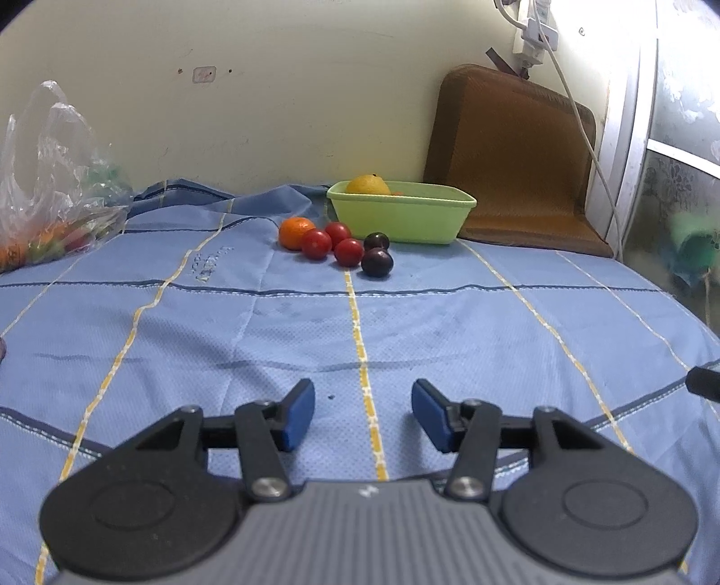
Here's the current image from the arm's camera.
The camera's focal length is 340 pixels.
viewer distance to the spot at pixel <488, 278> (millimeters): 314
the spot at pixel <576, 393> observed depth (millimeters): 183
the spot at pixel <555, 93> depth value (millimeters): 434
